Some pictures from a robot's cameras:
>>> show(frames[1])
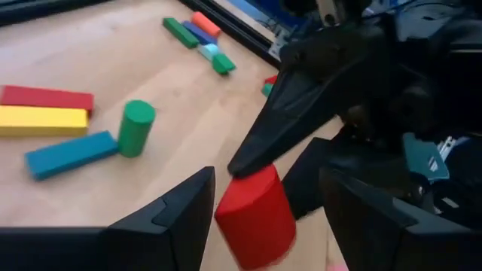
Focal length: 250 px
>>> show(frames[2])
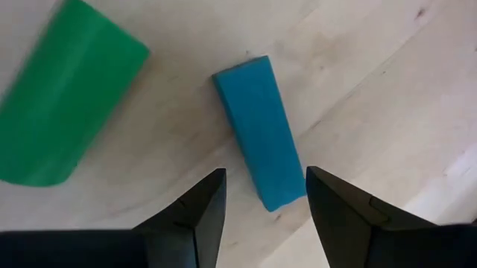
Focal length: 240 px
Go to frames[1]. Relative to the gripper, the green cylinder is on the left.
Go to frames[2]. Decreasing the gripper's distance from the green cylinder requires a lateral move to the left.
